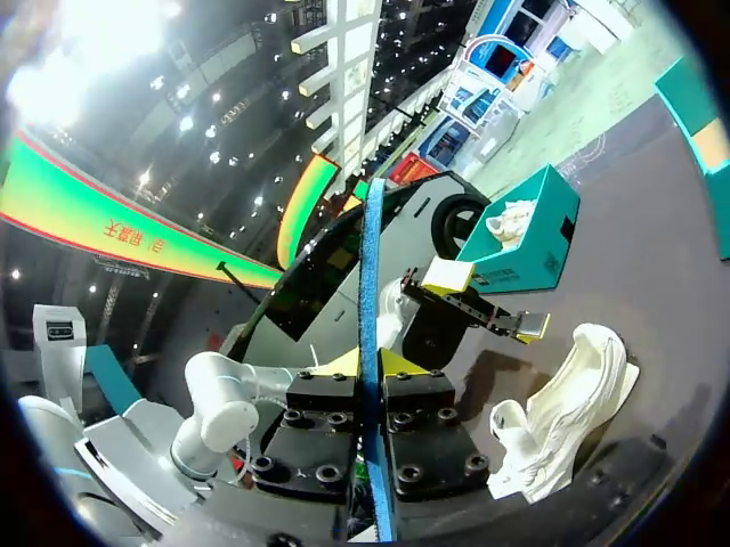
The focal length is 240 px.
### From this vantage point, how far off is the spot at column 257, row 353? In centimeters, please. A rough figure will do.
Maybe 247cm.

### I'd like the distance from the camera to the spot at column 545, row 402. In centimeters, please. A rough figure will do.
Estimated at 19cm.

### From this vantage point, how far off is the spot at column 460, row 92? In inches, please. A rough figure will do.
Looks like 210in.

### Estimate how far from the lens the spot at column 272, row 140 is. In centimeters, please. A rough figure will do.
Roughly 566cm from the viewpoint.

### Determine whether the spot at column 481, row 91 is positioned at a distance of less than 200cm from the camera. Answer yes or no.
No.

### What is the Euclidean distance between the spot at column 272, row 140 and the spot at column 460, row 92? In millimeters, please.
About 5514mm.

